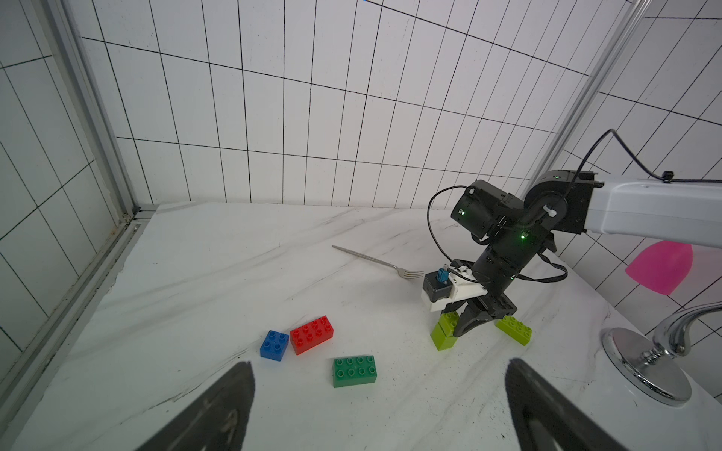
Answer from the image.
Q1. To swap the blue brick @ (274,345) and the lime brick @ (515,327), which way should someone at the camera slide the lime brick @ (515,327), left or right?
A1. Left

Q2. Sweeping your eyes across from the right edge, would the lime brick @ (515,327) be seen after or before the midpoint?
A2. Before

